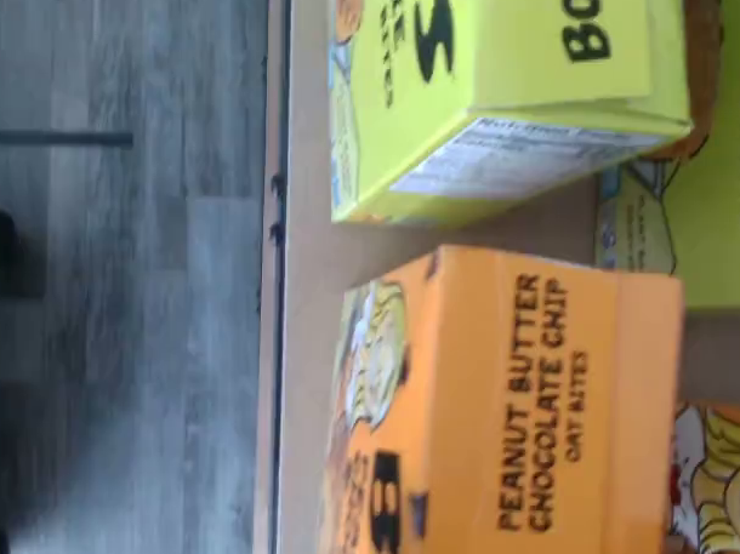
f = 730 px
Q: Looking at this photo, is the lime-green box located at (x=505, y=102) or the shelf board located at (x=309, y=293) farther from where the picture was taken?
A: the shelf board
Q: Which would the camera see as farther away: the surface at (x=479, y=235) or the surface at (x=220, y=103)?
A: the surface at (x=220, y=103)
Q: farther from camera: the surface at (x=471, y=50) or the surface at (x=104, y=474)?
A: the surface at (x=104, y=474)
Q: Which is farther out, the surface at (x=562, y=155) or the surface at (x=250, y=302)?
A: the surface at (x=250, y=302)
Q: What is the distance between the camera and the surface at (x=233, y=92)? Roughly is fine. Don't use digits.
A: one hundred two centimetres
Q: How far is it from the lime-green box located at (x=505, y=102) over to the shelf board located at (x=309, y=293)? Roughly is fine. Don't use digits.
A: fifteen centimetres
